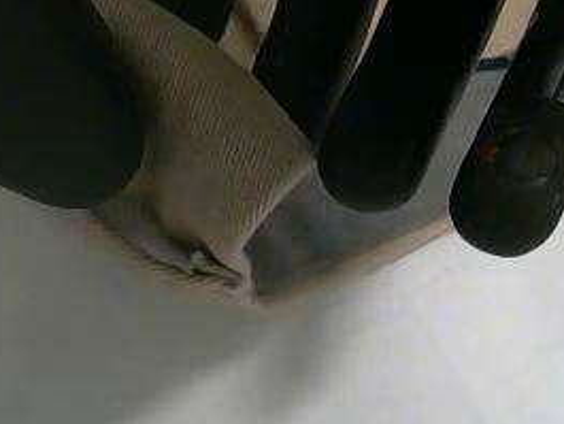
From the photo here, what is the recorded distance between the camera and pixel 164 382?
13.7 cm

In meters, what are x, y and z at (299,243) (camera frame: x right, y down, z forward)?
(0.003, 0.007, 0.177)

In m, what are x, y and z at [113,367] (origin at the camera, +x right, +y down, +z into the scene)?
(-0.027, 0.025, 0.132)

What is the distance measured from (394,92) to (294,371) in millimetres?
59

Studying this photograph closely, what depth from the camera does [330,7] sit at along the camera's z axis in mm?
142

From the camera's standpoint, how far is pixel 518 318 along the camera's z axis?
222 millimetres

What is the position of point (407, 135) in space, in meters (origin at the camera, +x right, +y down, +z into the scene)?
(0.019, -0.011, 0.127)

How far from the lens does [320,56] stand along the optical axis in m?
0.143

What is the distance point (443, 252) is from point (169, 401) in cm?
10.1

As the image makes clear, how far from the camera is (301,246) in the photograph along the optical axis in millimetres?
177

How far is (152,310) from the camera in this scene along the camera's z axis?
0.470ft

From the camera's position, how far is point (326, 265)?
18.0cm

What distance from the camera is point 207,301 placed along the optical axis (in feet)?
0.500

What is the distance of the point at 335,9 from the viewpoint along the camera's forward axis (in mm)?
142
